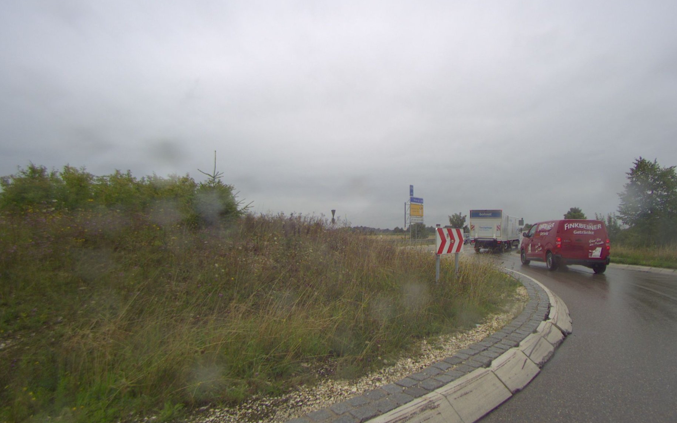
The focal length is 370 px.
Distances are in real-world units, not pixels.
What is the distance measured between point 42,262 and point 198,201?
3118 millimetres

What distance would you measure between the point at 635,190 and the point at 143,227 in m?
28.5

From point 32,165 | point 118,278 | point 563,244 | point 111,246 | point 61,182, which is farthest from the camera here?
point 563,244

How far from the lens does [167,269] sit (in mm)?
5662

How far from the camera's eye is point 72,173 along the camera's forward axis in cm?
1004

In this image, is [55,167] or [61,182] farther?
[61,182]

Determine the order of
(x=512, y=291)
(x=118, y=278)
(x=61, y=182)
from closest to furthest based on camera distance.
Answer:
(x=118, y=278) → (x=512, y=291) → (x=61, y=182)

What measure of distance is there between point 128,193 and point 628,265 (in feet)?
63.2

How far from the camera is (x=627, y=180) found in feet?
82.3

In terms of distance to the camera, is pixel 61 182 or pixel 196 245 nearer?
pixel 196 245

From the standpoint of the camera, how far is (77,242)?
19.1ft

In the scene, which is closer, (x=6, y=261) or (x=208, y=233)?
(x=6, y=261)

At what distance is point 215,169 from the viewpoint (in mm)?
8043

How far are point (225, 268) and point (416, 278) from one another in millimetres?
3906

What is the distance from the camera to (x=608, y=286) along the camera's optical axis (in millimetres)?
12528

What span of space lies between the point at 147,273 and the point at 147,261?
49 centimetres

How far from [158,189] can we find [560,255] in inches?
533

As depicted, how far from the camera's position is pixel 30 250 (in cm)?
512

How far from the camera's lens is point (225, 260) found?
19.1ft

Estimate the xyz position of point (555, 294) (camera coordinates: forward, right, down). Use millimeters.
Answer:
(7075, 4267, 1575)

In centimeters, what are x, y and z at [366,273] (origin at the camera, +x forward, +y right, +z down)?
(676, 51, 111)

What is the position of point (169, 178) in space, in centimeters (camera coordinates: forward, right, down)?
(1232, -561, -105)

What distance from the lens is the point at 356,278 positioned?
22.0 ft
